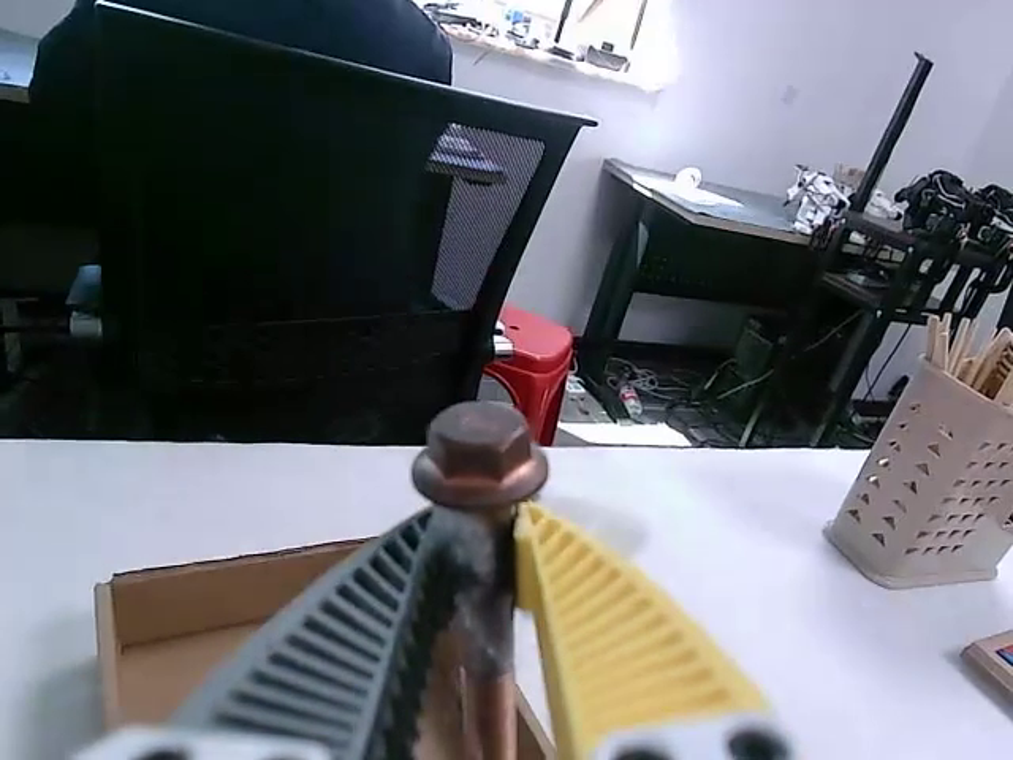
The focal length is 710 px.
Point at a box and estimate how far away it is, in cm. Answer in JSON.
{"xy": [170, 624], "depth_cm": 34.3}
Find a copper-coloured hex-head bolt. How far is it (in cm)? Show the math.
Pixel: (480, 463)
Endpoints: (479, 402), (479, 510)
Apparent size = 510 - 402 = 108 px
Real size ≈ 1.8 cm
Depth = focal length * real size / apparent size = 710 * 1.8 / 108 = 11.8 cm
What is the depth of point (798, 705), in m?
0.403
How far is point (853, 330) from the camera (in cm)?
200.0
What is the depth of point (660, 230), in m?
2.016
